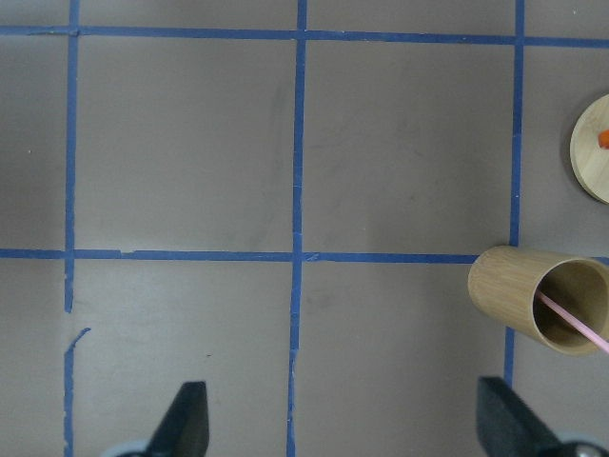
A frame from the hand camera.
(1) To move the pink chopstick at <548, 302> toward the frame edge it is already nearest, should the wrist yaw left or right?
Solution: Left
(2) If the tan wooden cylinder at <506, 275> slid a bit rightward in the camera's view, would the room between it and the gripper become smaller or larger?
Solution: Larger
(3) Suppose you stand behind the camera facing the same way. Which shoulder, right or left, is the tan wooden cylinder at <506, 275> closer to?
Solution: Right
